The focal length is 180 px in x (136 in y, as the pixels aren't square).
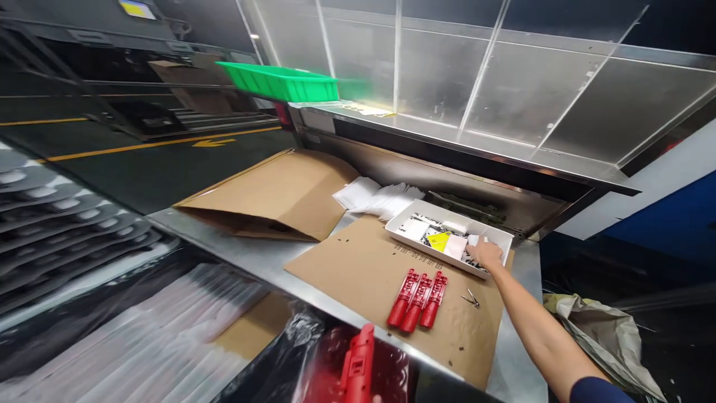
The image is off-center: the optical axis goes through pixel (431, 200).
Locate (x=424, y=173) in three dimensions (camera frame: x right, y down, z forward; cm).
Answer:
(-2.7, -14.2, 72.6)

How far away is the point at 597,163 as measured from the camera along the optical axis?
0.45 m

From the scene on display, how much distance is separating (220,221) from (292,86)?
546 millimetres

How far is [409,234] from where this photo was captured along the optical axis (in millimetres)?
621

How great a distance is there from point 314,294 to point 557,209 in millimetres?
780

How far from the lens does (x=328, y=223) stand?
1.958 ft

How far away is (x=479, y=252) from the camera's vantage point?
0.49 meters

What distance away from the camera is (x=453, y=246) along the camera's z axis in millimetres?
572

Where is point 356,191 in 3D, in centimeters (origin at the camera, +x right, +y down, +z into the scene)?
(-30.4, -4.6, 74.1)

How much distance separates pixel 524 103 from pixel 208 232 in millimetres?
970

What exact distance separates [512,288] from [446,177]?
1.646ft

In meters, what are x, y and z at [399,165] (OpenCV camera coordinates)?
(-0.127, -0.189, 0.744)

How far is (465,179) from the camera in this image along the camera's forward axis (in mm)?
692

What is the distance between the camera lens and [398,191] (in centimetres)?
74.7

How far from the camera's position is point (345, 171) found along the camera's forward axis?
0.77 meters

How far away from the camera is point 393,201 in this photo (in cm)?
67.9

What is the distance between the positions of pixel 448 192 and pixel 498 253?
0.35m

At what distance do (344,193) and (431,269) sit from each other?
49.0cm
